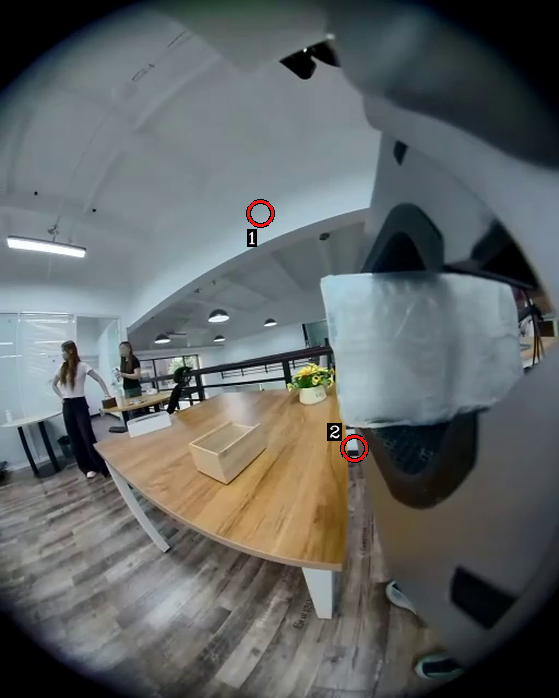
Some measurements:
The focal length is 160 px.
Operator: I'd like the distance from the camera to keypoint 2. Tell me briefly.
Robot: The depth is 4.0 feet.
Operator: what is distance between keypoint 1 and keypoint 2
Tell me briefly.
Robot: That's roughly 8.1 feet.
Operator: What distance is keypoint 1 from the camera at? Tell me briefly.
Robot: Approximately 4.8 feet.
